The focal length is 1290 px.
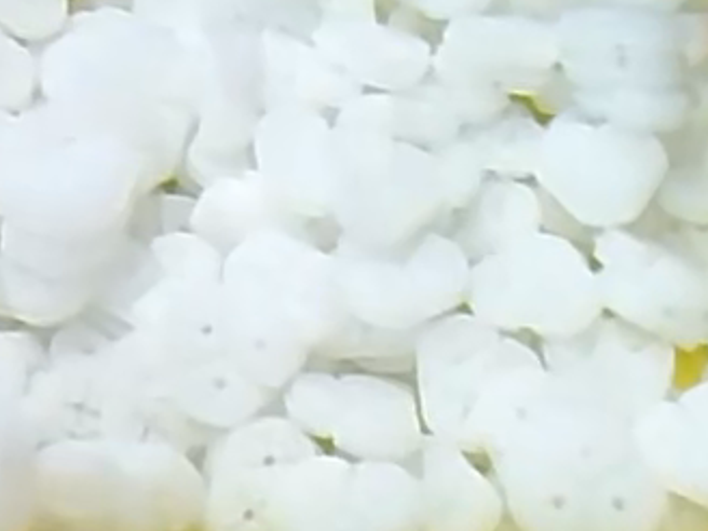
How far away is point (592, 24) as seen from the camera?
1.298 ft

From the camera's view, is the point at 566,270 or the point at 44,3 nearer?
the point at 566,270

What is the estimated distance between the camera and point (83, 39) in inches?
16.28

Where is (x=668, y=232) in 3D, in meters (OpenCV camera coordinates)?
(0.097, -0.010, 0.401)

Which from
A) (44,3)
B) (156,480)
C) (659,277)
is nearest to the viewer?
(156,480)

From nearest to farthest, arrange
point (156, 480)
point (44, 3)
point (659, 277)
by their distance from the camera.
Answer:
point (156, 480)
point (659, 277)
point (44, 3)

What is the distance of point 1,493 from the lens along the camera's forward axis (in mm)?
316

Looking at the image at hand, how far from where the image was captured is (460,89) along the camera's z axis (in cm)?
39.9

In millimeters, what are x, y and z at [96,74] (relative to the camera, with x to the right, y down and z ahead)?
(-80, -59, 398)

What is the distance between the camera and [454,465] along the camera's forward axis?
34.1 centimetres

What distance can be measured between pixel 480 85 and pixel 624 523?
14.4 cm

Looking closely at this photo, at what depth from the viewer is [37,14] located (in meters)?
0.42

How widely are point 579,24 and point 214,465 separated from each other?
0.18 metres

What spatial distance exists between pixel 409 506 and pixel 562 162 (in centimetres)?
12.3

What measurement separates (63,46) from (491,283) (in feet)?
0.52

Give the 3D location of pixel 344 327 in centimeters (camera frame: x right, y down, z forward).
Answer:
(-0.3, 1.6, 34.6)

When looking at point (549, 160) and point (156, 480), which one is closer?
point (156, 480)

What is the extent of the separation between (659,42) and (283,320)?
0.14 metres

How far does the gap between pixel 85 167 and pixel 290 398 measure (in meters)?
0.09

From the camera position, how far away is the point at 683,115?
38.7 centimetres

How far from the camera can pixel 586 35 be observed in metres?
0.39

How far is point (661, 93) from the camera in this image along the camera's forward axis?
0.38 m
